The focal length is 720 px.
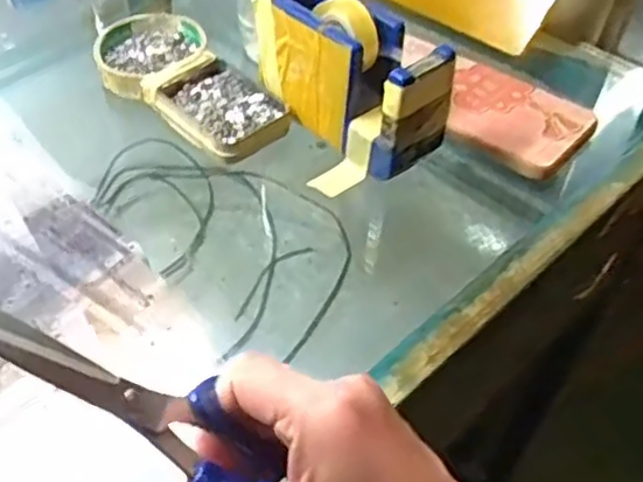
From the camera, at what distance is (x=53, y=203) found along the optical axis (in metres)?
0.452

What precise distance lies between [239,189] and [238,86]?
189 mm

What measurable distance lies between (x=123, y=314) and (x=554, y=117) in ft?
1.027

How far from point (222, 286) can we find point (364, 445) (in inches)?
16.55

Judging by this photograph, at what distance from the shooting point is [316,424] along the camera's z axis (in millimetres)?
244

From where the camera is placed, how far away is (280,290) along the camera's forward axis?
2.051 ft

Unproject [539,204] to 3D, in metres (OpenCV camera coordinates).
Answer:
(0.190, -0.031, 0.676)

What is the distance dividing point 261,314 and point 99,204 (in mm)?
207

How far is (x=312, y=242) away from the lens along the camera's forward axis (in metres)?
0.669

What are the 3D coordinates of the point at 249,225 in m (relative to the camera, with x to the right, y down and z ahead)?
(-0.071, -0.014, 0.685)

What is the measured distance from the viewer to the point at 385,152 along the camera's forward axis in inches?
17.94

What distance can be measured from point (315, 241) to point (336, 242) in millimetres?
20

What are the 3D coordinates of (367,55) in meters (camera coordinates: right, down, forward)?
(0.025, -0.112, 0.456)

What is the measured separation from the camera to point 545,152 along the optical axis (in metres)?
0.485

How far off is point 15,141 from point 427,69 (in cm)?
28.8

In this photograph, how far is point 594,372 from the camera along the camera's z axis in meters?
1.264

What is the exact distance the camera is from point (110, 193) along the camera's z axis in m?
0.693

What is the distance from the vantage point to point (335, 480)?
241 mm

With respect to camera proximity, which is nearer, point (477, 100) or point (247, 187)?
point (477, 100)
